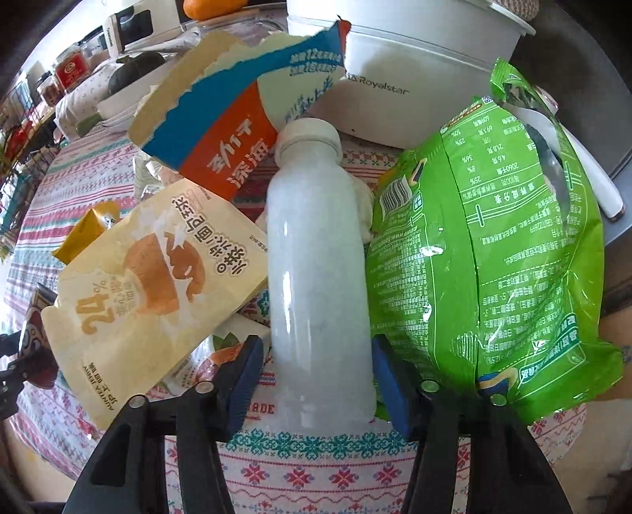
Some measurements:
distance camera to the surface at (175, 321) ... 10.8 centimeters
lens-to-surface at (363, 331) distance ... 9.8 centimeters
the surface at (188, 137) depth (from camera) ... 7.4 centimeters
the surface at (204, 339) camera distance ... 11.0 centimeters
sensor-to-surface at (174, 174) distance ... 14.5 centimeters
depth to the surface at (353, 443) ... 12.2 centimeters
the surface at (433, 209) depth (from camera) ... 9.4 centimeters
